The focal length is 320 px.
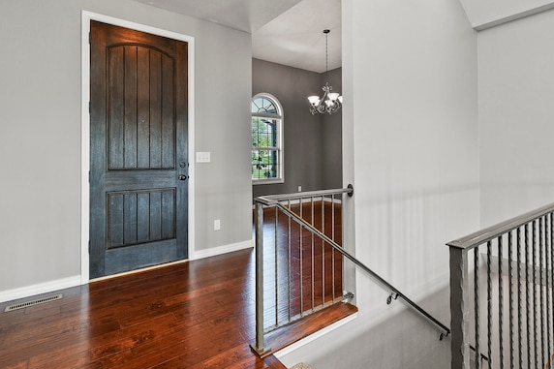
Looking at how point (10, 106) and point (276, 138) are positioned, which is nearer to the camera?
point (10, 106)

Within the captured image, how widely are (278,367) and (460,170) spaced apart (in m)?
3.25

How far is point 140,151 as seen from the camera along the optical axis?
3111 millimetres

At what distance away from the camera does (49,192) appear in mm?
2685

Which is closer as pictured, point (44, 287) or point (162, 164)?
point (44, 287)

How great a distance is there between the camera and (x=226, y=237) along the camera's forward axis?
3.74 meters

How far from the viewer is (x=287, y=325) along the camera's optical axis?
2.12 metres

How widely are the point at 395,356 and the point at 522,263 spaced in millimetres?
2237

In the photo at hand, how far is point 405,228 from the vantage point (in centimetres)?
300

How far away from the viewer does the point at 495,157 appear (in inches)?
158

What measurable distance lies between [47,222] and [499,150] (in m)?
4.96

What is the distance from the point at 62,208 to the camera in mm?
2745

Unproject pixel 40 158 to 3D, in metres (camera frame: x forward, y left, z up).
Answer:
(2.64, 1.97, 0.22)

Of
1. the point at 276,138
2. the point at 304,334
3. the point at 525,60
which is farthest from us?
the point at 276,138

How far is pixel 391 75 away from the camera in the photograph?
282cm

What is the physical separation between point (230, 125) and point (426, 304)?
9.54ft

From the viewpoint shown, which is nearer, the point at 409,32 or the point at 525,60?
the point at 409,32

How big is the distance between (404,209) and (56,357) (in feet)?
9.31

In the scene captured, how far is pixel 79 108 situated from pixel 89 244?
1.21m

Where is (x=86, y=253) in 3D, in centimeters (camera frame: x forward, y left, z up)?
(285, 172, -62)

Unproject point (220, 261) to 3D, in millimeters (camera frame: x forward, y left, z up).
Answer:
(3407, 612, -840)

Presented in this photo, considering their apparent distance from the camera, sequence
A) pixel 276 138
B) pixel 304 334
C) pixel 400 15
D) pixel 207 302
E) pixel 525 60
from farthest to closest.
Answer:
pixel 276 138 → pixel 525 60 → pixel 400 15 → pixel 207 302 → pixel 304 334

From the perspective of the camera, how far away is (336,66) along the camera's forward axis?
23.0ft
